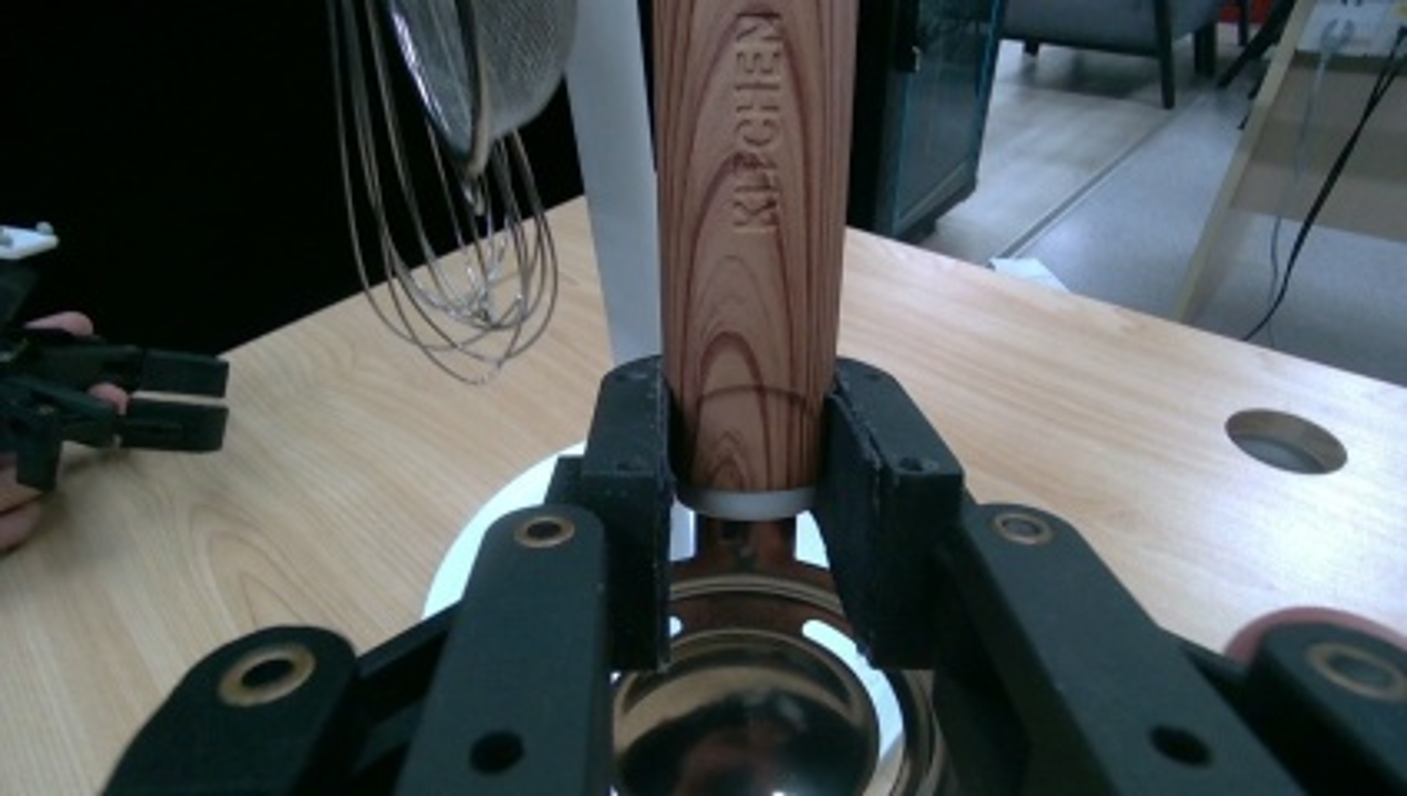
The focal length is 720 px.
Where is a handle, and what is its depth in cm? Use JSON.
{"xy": [754, 200], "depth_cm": 8.7}
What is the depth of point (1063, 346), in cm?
43.6
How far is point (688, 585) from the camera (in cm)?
9.1
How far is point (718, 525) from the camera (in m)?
0.10
